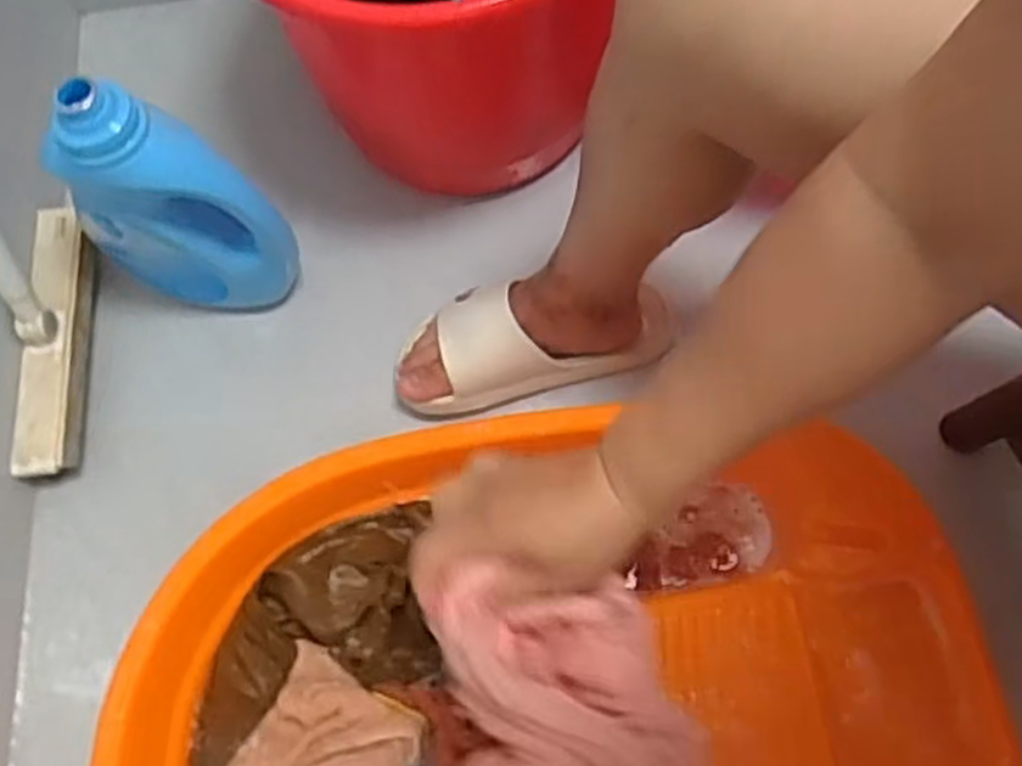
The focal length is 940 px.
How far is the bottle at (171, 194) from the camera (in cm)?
75.9
